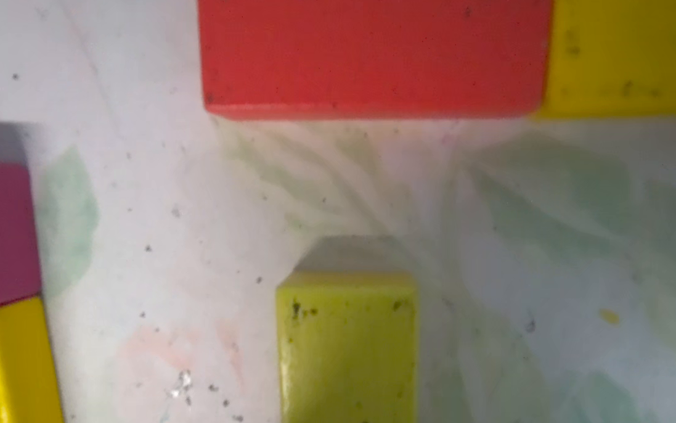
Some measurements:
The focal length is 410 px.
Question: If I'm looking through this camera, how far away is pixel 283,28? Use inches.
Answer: Looks like 3.0 inches.

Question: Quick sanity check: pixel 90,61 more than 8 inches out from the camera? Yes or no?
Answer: No

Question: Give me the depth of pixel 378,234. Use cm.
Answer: 9.2 centimeters, roughly.

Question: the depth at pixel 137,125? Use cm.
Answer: That's 9.6 centimeters.

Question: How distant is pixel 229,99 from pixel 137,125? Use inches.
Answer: Roughly 1.2 inches.

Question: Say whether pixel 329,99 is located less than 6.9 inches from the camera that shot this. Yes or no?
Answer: Yes

